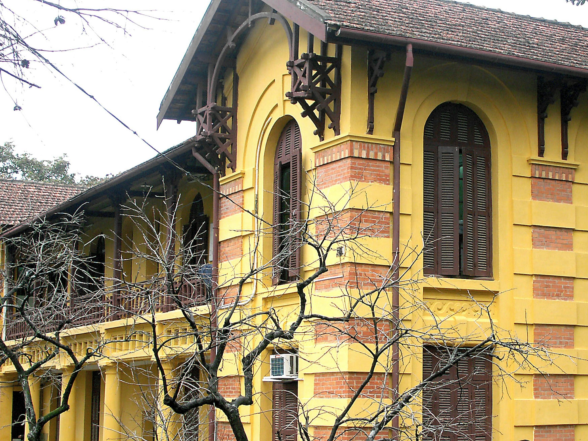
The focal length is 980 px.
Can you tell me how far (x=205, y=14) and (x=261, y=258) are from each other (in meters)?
4.40

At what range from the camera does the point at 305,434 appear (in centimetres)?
760

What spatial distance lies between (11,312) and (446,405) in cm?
1554

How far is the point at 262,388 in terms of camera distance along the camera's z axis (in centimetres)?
1599

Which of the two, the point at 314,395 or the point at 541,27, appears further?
the point at 541,27

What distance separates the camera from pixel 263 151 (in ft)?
53.6

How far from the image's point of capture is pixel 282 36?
15970 millimetres

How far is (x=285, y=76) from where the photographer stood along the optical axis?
15798 mm

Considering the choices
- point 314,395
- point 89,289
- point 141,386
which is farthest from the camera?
point 89,289

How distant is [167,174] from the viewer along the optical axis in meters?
21.0

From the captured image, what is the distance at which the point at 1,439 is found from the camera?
106 feet

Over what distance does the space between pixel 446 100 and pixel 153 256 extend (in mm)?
6264

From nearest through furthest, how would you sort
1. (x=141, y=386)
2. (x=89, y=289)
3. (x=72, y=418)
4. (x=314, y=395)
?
(x=314, y=395) < (x=141, y=386) < (x=89, y=289) < (x=72, y=418)

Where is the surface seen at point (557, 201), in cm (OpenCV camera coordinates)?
(411, -31, 1509)

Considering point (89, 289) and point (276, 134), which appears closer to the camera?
point (276, 134)

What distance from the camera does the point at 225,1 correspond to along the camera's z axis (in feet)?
55.2

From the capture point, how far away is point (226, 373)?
16681mm

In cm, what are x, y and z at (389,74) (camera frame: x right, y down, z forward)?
(139, -211, 1426)

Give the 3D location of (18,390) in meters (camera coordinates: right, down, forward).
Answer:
(-8.99, 5.59, 32.57)

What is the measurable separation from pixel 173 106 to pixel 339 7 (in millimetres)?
5665

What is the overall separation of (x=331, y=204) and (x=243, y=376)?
10.3ft

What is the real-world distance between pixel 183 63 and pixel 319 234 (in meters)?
5.12

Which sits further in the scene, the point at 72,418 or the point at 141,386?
the point at 72,418
